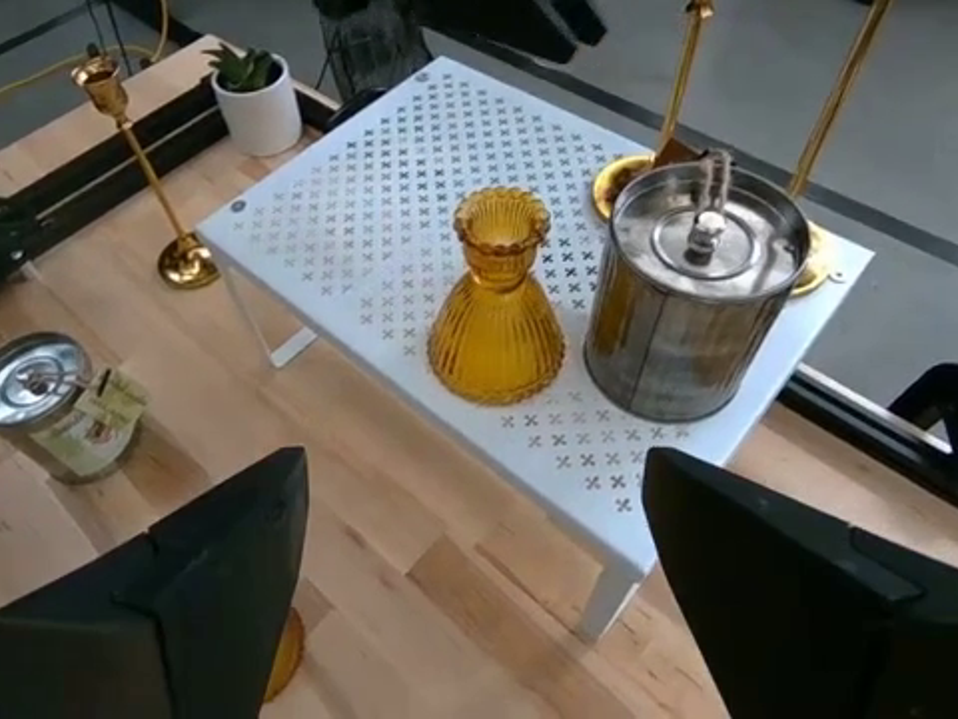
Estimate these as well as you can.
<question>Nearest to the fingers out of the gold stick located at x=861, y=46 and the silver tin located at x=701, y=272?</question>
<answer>silver tin</answer>
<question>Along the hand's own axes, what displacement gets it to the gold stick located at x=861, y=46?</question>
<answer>16.3 cm right / 8.4 cm up / 18.7 cm forward</answer>
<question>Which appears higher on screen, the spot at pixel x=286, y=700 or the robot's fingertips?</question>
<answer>the robot's fingertips</answer>
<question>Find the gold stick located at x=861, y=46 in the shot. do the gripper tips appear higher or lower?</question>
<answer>lower</answer>
